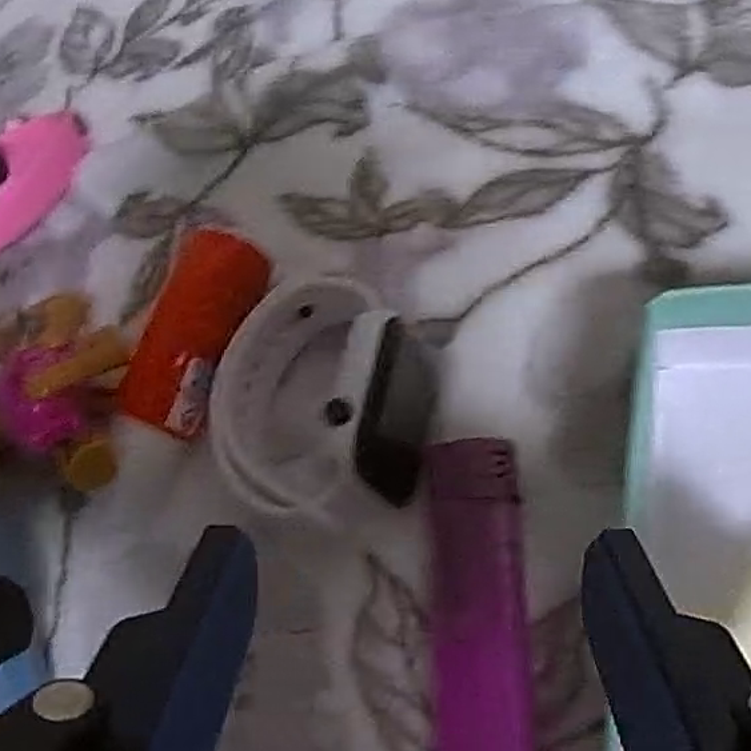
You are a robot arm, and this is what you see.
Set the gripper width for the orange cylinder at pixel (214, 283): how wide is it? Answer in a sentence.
The physical width of the orange cylinder at pixel (214, 283) comes out to 2.0 cm.
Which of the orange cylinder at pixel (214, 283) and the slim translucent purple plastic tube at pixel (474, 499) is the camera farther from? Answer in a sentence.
Seen from the camera, of the orange cylinder at pixel (214, 283) and the slim translucent purple plastic tube at pixel (474, 499) the further one is the orange cylinder.
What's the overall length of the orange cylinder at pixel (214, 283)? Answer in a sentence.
The real-world length of the orange cylinder at pixel (214, 283) comes to approximately 5.0 cm.
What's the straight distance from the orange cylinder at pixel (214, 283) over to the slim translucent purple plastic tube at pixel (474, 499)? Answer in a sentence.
Measured point to point, the orange cylinder at pixel (214, 283) and the slim translucent purple plastic tube at pixel (474, 499) are 8.0 cm apart.
